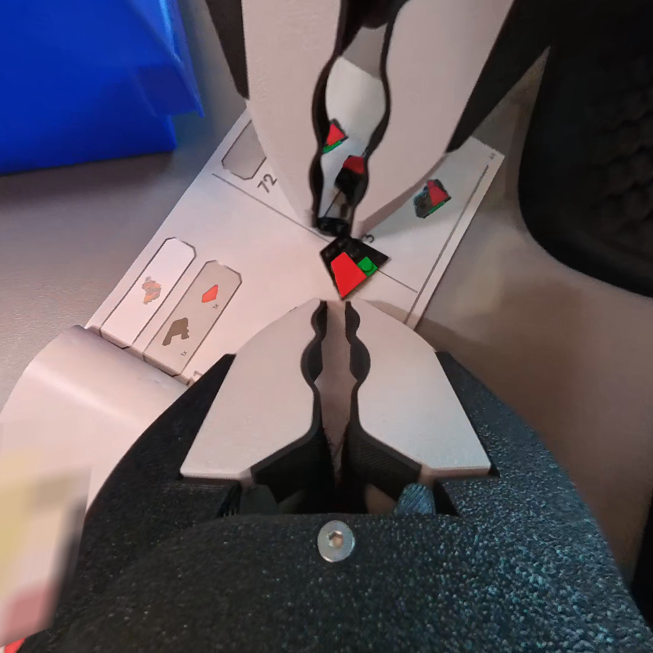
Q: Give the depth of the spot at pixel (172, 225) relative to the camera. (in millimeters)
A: 149 millimeters.
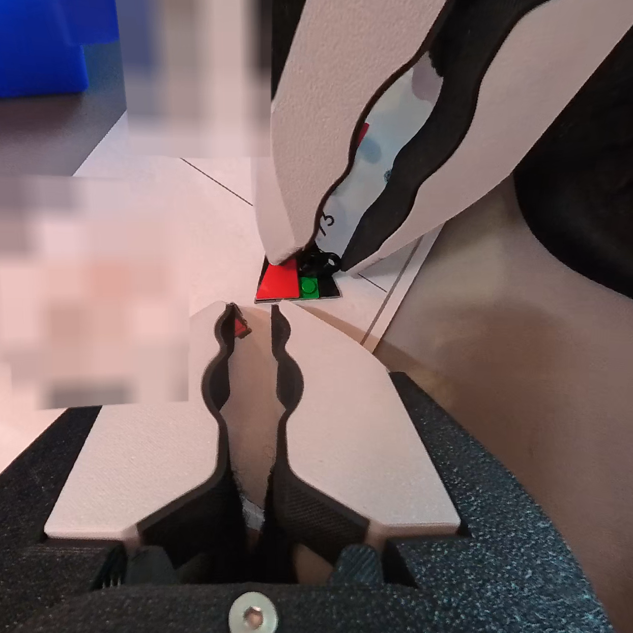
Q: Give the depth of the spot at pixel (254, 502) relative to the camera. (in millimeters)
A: 135 millimeters.
